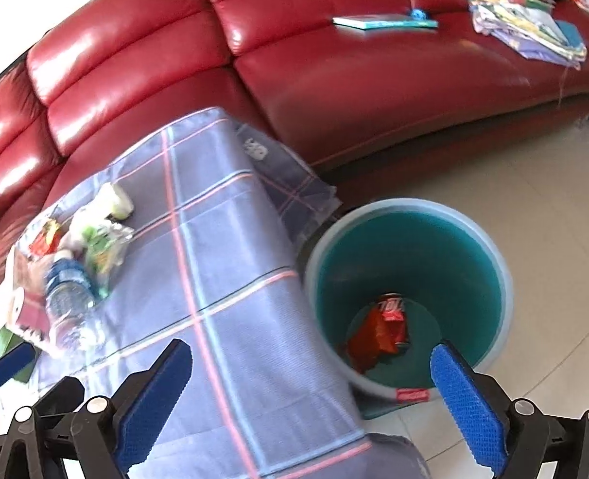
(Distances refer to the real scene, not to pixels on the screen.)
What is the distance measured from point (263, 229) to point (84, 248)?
28.9 cm

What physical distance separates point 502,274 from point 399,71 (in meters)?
0.517

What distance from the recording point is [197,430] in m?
0.206

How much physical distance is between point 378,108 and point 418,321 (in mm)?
419

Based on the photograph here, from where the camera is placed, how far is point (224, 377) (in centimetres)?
22.9

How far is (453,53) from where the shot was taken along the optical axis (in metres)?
0.582

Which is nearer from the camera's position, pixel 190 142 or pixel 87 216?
pixel 87 216

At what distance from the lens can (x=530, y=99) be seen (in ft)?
1.871

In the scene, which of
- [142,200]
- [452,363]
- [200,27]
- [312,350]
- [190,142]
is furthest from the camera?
[200,27]

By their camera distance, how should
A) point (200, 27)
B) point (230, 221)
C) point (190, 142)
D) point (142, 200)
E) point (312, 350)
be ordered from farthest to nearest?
point (200, 27) > point (190, 142) > point (142, 200) > point (230, 221) > point (312, 350)

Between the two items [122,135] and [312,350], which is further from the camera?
[122,135]

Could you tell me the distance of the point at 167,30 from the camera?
75.0 centimetres

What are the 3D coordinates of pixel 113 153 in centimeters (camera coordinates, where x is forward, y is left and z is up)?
(64.8, 46.6, 22.9)

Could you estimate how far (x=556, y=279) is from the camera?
1.987 feet

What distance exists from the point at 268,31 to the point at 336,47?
0.293 meters

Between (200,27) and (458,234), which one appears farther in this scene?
(200,27)

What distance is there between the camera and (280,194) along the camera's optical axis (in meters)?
0.557

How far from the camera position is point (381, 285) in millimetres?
481

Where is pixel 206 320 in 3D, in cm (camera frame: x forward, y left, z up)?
(26.2, 8.3, -7.4)

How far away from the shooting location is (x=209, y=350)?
0.246 metres

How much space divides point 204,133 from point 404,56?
51.6 cm

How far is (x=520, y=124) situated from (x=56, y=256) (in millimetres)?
1120

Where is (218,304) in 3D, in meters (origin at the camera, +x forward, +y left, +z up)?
(0.268, 0.071, -0.060)
